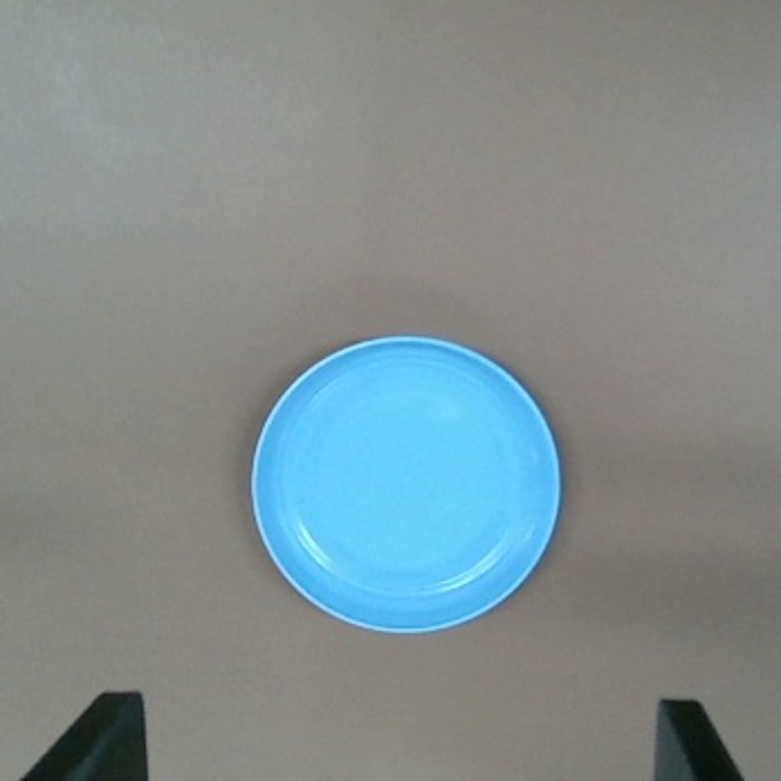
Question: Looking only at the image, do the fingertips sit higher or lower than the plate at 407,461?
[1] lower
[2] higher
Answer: [1]

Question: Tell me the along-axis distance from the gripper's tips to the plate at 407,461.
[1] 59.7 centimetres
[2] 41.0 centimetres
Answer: [2]

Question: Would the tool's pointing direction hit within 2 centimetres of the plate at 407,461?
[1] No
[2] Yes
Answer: [1]

